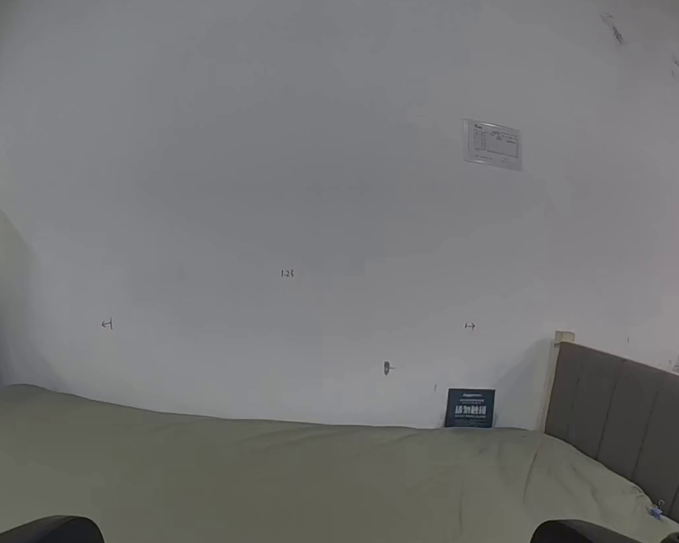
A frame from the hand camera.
Operator: How far does the surface at [380, 173] lie from the point of view of this shot?
a: 1.21 m b: 2.29 m c: 4.35 m
Robot: a
Operator: How far from the surface at [132, 340] is the surface at [606, 315]?
a: 0.48 m b: 0.92 m c: 1.75 m
Robot: c
Operator: Can you tell how far the surface at [183, 70] is from the camera?
a: 1.20 m b: 2.42 m
Robot: a
Operator: Estimate the true distance between the surface at [183, 70] and the surface at [629, 440].
a: 1.79 m b: 3.15 m
Robot: a
